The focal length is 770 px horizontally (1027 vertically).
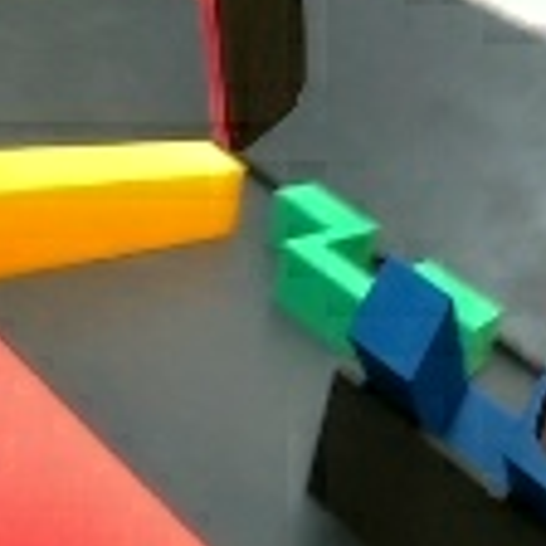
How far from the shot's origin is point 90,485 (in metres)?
0.22

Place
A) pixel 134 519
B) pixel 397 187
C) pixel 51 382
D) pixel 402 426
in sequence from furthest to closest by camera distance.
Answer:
pixel 397 187 > pixel 51 382 > pixel 402 426 > pixel 134 519

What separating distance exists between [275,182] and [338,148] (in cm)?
5.5

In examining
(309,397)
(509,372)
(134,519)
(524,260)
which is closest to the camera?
(134,519)

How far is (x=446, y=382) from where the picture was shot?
0.31m

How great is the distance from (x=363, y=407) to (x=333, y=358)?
0.425 ft

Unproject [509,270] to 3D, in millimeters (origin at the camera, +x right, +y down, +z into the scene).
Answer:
(169, -2, 537)

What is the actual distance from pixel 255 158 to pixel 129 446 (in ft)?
1.13

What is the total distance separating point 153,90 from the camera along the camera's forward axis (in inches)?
23.95

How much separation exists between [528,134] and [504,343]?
0.13 meters

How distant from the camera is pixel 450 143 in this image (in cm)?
59.2

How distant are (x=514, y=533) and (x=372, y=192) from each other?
1.132 feet

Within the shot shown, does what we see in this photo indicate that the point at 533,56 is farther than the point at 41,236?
Yes

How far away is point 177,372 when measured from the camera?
1.263 feet

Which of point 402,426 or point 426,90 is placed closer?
point 402,426

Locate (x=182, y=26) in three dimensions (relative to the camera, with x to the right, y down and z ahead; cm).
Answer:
(-7.0, -14.7, 64.7)

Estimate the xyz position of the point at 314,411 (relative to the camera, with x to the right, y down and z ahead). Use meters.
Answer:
(0.022, 0.054, 0.392)

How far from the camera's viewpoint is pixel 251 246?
53.3 centimetres

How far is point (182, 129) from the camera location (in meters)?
0.62

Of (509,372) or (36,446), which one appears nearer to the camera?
(36,446)

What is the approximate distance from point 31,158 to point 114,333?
91mm

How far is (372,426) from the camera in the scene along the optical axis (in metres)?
0.31

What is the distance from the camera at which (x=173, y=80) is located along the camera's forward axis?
62.7cm
